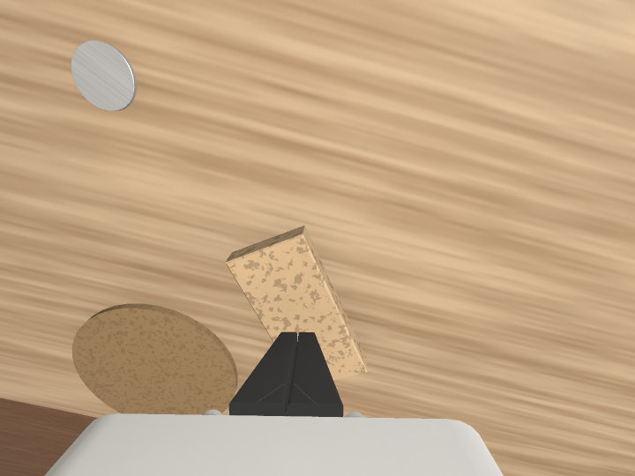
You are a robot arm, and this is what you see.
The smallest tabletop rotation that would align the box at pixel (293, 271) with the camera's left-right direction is 67 degrees.
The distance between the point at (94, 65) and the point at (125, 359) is 14.9 cm.
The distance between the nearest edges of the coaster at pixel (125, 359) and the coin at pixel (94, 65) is 9.5 cm.
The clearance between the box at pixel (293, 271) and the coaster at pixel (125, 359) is 3.3 cm.
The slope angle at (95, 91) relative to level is 0 degrees.
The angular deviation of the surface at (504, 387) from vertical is 90 degrees.
